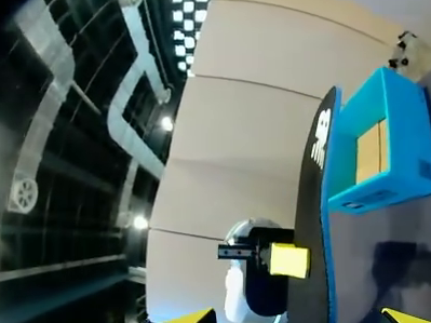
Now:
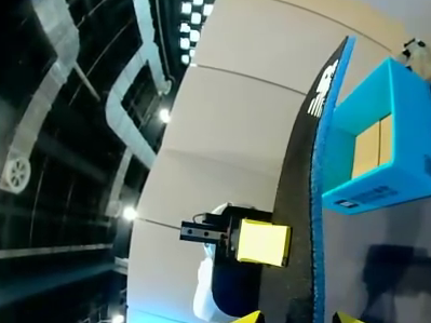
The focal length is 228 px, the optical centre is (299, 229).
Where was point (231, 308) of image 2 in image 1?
[260, 308]
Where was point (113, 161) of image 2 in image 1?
[120, 173]
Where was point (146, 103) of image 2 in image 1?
[147, 112]
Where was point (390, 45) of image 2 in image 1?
[384, 38]
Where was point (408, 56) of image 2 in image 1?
[404, 48]
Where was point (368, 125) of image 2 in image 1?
[369, 127]
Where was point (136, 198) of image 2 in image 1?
[146, 207]
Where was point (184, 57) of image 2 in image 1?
[180, 64]
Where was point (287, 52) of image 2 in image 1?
[284, 55]
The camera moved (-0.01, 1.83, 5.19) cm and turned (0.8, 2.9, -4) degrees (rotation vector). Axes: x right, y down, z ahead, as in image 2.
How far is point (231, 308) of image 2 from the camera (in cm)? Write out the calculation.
In image 1: (260, 308)
Lens distortion: too large to triangulate
Depth by eye ≈ 21.3 cm
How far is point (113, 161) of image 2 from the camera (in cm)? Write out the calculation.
In image 1: (120, 173)
Lens distortion: too large to triangulate
Depth by eye ≈ 358.8 cm
